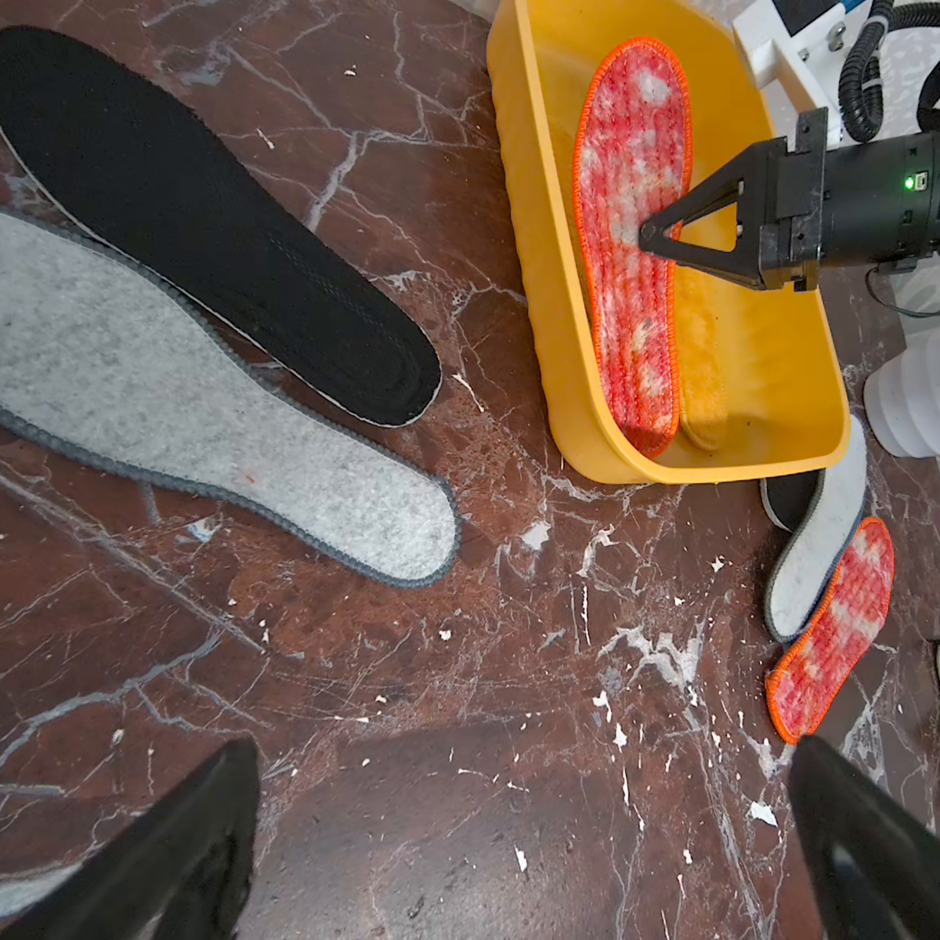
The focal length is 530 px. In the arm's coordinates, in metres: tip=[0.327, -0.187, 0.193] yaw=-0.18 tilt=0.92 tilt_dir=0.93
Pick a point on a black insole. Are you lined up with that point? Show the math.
Black insole: pixel (200, 218)
Where the gripper would land if lowered vertically: (327, 700)
Offset right in the image ≈ -0.085 m
Offset up in the image ≈ 0.205 m
Image right, in the arm's axes = (cos(yaw), sin(yaw)) = (cos(-0.18), sin(-0.18)) = (0.984, -0.179)
Image up, in the arm's axes = (-sin(yaw), cos(yaw)) = (0.179, 0.984)
Move = offset right × image right + offset up × image up = -0.085 × (0.984, -0.179) + 0.205 × (0.179, 0.984) = (-0.047, 0.217) m
Goal = tip + move = (0.327, -0.187) + (-0.047, 0.217) = (0.280, 0.030) m
Length of the move = √((-0.047)² + 0.217²) = 0.222 m
Lined up (within 0.02 m)? 0.222 ≥ 0.02, so no
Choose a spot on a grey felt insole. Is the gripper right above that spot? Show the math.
Grey felt insole: pixel (144, 384)
Where the gripper would land if lowered vertically: (327, 700)
Offset right in the image ≈ -0.091 m
Offset up in the image ≈ 0.122 m
Image right, in the arm's axes = (cos(yaw), sin(yaw)) = (cos(-0.18), sin(-0.18)) = (0.984, -0.179)
Image up, in the arm's axes = (-sin(yaw), cos(yaw)) = (0.179, 0.984)
Move = offset right × image right + offset up × image up = -0.091 × (0.984, -0.179) + 0.122 × (0.179, 0.984) = (-0.068, 0.136) m
Goal = tip + move = (0.327, -0.187) + (-0.068, 0.136) = (0.259, -0.051) m
Length of the move = √((-0.068)² + 0.136²) = 0.152 m
Lined up (within 0.02 m)? 0.152 ≥ 0.02, so no
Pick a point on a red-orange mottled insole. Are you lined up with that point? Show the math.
Red-orange mottled insole: pixel (631, 341)
Where the gripper would land if lowered vertically: (327, 700)
Offset right in the image ≈ 0.159 m
Offset up in the image ≈ 0.201 m
Image right, in the arm's axes = (cos(yaw), sin(yaw)) = (cos(-0.18), sin(-0.18)) = (0.984, -0.179)
Image up, in the arm's axes = (-sin(yaw), cos(yaw)) = (0.179, 0.984)
Move = offset right × image right + offset up × image up = 0.159 × (0.984, -0.179) + 0.201 × (0.179, 0.984) = (0.192, 0.169) m
Goal = tip + move = (0.327, -0.187) + (0.192, 0.169) = (0.519, -0.018) m
Length of the move = √(0.192² + 0.169²) = 0.256 m
Lined up (within 0.02 m)? 0.256 ≥ 0.02, so no
